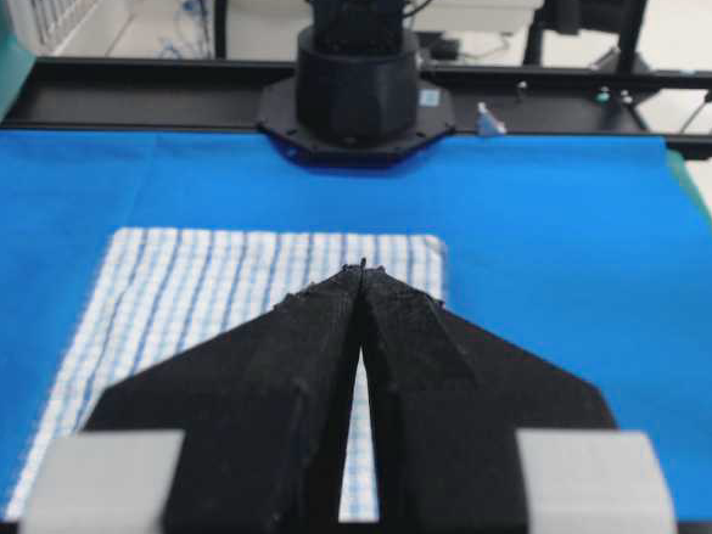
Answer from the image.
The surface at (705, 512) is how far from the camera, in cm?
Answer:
Approximately 8.8 centimeters.
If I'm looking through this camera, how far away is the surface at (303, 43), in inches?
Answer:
Approximately 25.6 inches.
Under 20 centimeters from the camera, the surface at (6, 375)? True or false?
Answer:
True.
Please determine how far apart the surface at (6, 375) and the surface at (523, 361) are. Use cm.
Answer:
Approximately 6.5 centimeters.
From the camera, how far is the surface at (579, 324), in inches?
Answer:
Approximately 4.9 inches.
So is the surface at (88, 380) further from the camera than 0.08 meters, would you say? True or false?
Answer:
True.
